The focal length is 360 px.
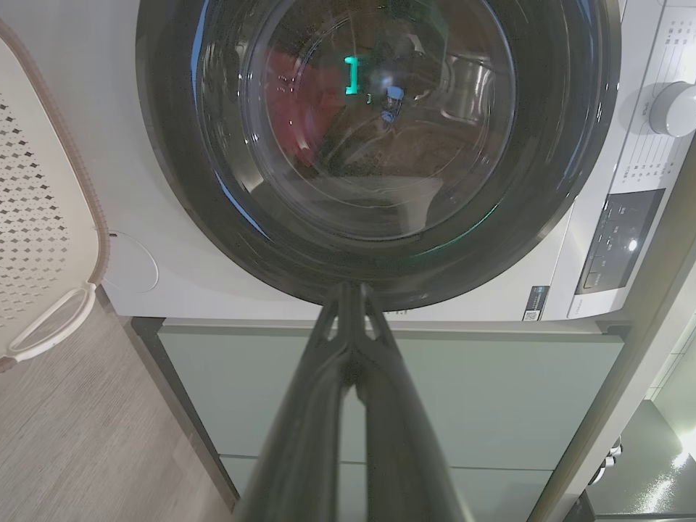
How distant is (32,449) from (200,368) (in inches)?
9.93

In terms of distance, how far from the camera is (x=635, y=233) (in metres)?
0.446

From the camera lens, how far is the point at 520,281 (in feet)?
1.531

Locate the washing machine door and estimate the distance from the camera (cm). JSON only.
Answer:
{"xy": [217, 212], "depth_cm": 42.9}

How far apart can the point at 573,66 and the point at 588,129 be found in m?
0.068

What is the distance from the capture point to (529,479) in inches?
30.07

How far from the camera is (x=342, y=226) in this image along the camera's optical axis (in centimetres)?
47.8

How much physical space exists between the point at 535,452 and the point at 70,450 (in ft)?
2.725

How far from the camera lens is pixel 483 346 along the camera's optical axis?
0.553 metres

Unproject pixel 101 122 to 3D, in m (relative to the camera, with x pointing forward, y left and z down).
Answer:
(0.425, 0.297, -0.167)

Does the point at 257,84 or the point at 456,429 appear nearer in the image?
the point at 257,84

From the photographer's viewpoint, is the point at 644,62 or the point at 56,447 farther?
the point at 56,447

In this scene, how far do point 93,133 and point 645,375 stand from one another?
2.831 feet

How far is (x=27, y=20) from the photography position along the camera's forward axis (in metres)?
0.372

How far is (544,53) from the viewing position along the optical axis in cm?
32.4

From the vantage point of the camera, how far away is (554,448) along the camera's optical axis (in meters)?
0.692

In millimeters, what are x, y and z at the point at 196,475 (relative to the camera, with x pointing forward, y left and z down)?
(945, 398, 564)

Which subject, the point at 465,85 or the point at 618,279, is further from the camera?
the point at 618,279
